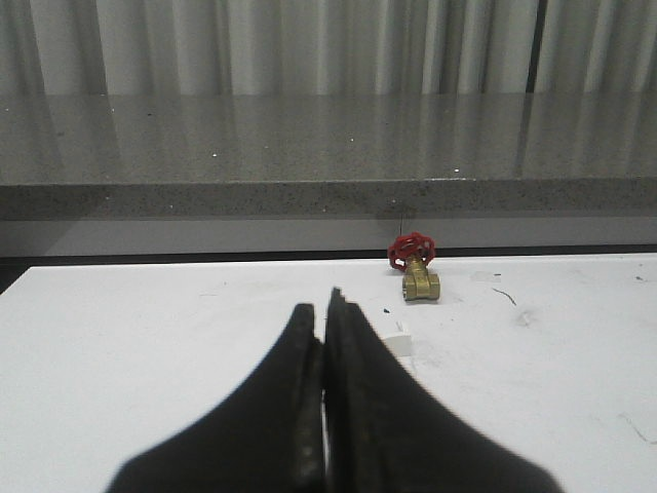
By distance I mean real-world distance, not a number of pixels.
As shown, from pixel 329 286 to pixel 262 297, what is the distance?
0.233 feet

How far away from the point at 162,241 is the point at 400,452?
0.56 m

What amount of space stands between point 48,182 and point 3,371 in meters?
0.23

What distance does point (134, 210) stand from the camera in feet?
1.85

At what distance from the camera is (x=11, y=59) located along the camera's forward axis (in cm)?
101.8

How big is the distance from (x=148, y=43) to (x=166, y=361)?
796 mm

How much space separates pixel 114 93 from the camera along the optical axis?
1.03 m

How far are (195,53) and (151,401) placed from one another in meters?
0.79

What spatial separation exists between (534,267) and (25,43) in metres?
1.03

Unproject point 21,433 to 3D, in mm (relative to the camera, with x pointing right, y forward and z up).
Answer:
(-209, 343, -142)

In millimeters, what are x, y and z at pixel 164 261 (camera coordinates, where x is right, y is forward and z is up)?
(-189, 581, -43)

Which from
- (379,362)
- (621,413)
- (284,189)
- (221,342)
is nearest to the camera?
(379,362)

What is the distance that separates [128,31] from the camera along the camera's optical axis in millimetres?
988

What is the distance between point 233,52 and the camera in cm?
98.8

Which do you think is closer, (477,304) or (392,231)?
(477,304)

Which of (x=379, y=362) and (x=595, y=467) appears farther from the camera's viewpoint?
(x=595, y=467)

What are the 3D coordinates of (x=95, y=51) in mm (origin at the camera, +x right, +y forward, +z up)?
(-471, 1025, 347)

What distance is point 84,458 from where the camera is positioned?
0.33m

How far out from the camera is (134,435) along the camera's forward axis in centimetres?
34.2

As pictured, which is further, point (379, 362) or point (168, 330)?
point (168, 330)

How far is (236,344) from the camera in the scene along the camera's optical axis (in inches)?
17.14

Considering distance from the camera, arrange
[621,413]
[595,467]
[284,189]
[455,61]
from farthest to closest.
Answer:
[455,61] → [284,189] → [621,413] → [595,467]

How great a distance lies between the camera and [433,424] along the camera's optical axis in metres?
0.07
